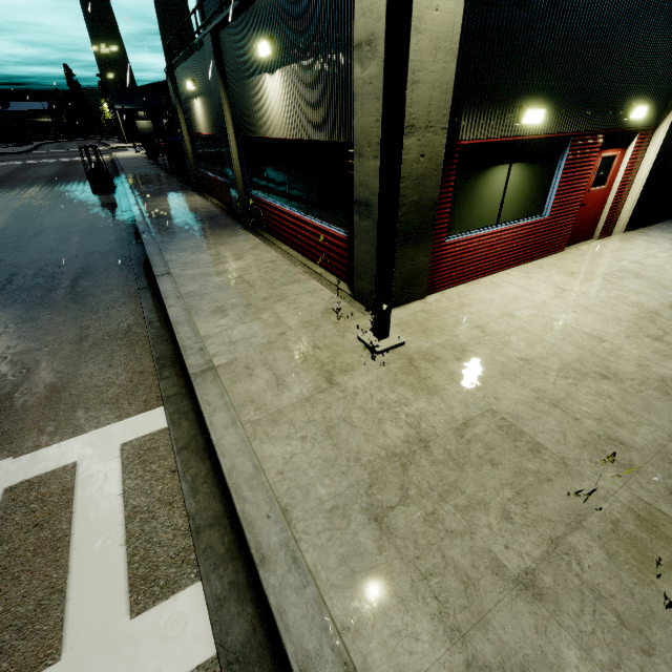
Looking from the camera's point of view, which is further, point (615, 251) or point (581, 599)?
point (615, 251)

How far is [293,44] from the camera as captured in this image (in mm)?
6133

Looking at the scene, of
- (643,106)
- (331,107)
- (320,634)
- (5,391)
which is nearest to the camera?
(320,634)

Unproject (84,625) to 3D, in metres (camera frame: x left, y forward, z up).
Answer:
(1.84, 2.46, -2.12)

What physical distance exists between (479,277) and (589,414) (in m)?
3.98

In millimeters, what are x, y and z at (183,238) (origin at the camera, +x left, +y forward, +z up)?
(4437, 9758, 2821)

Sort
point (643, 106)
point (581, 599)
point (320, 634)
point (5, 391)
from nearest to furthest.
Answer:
1. point (320, 634)
2. point (581, 599)
3. point (5, 391)
4. point (643, 106)

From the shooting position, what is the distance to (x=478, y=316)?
555cm

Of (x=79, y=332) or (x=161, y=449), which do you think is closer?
(x=161, y=449)

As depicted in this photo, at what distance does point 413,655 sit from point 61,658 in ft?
7.83

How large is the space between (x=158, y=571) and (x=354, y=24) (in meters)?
6.45

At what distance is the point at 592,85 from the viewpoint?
615 cm

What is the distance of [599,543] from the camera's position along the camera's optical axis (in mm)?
2588

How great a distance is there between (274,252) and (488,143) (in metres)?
5.17

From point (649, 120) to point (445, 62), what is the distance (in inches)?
267

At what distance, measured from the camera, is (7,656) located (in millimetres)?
2326

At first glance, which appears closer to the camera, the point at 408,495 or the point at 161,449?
the point at 408,495

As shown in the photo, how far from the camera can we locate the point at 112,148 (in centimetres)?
5481

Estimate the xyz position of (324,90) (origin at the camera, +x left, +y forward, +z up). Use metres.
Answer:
(0.19, 5.72, 4.18)

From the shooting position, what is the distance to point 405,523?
2756mm

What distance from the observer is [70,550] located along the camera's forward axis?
9.51ft

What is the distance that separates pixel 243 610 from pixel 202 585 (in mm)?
402

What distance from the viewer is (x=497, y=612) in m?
2.25
